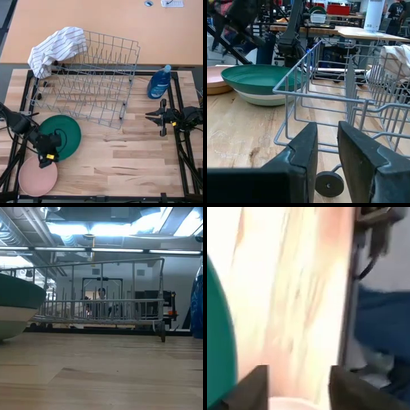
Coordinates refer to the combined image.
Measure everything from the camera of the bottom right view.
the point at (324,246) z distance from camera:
31.1 centimetres
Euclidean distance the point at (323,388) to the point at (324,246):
15.0 centimetres
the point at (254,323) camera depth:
24.2 centimetres
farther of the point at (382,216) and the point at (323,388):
The point at (382,216)
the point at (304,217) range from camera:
29.6 centimetres
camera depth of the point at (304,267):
28.7 centimetres
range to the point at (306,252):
29.2 centimetres
